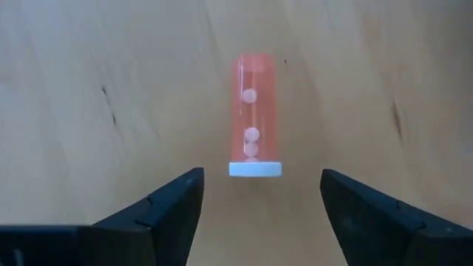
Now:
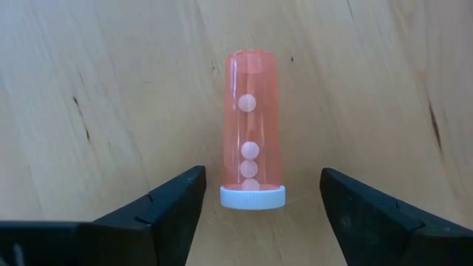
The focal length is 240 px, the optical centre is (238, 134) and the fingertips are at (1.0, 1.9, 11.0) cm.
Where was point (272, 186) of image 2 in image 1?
[270, 161]
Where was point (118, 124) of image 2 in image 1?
[140, 112]
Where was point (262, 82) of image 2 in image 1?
[263, 79]
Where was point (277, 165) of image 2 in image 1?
[274, 147]
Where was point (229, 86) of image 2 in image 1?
[236, 82]
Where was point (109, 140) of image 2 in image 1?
[132, 126]
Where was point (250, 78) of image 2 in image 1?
[253, 76]
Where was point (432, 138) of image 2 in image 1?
[394, 128]
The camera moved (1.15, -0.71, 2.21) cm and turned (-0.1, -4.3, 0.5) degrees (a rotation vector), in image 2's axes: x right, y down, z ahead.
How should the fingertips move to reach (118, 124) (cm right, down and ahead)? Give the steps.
Same point in image 1: (140, 112)
Lens distortion: small
Without the rotation = (140, 112) rotated by (0.1, 4.3, -0.5) degrees = (160, 113)
Shift in x = 160 − 118 = 42 px
Pixels from centre = 160 − 238 = -78 px
Depth = (focal length × move right − pixels from centre × move ahead) / shift = (240 × 1.15 − (-78) × 2.21) / 42 = (276 − (-172.38)) / 42 = 448.38 / 42 = 10.7 cm
Right of the camera = (x − centre x) × depth / focal length = (118 − 238) × 10.7 / 240 = -5.3 cm
Down from the camera = (y − centre y) × depth / focal length = (124 − 134) × 10.7 / 240 = -0.4 cm
Offset = (right, down, depth) − fingertips = (-5.3, -0.4, 10.7) − (1.0, 1.9, 11.0) = (-6.3, -2.3, -0.3) cm
Between the fingers? no
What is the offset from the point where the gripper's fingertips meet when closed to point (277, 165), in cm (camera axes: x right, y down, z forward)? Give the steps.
Same point in image 1: (274, 147)
Lens distortion: small
Without the rotation = (274, 147) rotated by (0.1, 4.3, -0.5) degrees = (293, 146)
Shift in y = 146 − 165 = -19 px
Pixels from centre = 146 − 134 = 12 px
Depth = (focal length × move down − pixels from centre × move ahead) / shift = (240 × (-0.71) − 12 × 2.21) / (-19) = (-170.4 − 26.52) / (-19) = -196.92 / (-19) = 10.4 cm
Right of the camera = (x − centre x) × depth / focal length = (277 − 238) × 10.4 / 240 = 1.7 cm
Down from the camera = (y − centre y) × depth / focal length = (165 − 134) × 10.4 / 240 = 1.3 cm
Offset = (right, down, depth) − fingertips = (1.7, 1.3, 10.4) − (1.0, 1.9, 11.0) = (0.7, -0.6, -0.6) cm
Between the fingers? yes
